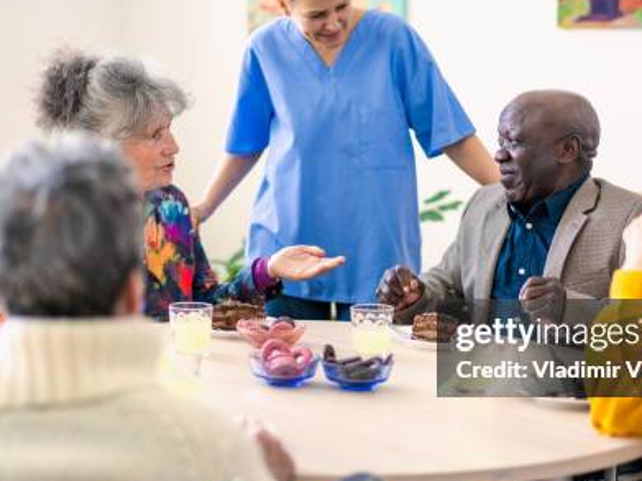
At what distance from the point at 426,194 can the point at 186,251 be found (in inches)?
92.7

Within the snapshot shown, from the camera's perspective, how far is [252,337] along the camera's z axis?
2488 millimetres

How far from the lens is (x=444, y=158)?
16.7 feet

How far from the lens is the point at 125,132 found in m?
2.72

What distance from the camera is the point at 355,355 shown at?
2.44 m

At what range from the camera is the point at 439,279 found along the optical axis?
113 inches

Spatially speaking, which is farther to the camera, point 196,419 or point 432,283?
point 432,283

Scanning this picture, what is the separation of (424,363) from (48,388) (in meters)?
1.20

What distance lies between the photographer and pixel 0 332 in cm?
136

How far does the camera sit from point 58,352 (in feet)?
4.31

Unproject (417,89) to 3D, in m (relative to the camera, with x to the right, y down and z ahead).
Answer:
(0.25, -0.39, 3.38)

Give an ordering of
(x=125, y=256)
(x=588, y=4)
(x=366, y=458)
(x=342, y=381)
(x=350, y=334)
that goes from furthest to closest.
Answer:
1. (x=588, y=4)
2. (x=350, y=334)
3. (x=342, y=381)
4. (x=366, y=458)
5. (x=125, y=256)

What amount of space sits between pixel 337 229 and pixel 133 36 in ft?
8.77

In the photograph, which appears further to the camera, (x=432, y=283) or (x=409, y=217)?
(x=409, y=217)

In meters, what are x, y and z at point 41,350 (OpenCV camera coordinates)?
(-0.28, 0.11, 1.32)

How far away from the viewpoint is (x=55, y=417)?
4.37 feet

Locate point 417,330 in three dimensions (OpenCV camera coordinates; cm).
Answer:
(19, 18, 257)

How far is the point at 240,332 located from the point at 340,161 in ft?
3.05

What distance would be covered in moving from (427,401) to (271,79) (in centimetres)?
146

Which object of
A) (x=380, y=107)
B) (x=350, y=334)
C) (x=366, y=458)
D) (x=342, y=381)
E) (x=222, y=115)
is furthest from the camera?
(x=222, y=115)

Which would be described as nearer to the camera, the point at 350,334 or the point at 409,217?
the point at 350,334

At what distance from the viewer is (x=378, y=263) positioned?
11.1ft

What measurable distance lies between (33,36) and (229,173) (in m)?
2.02
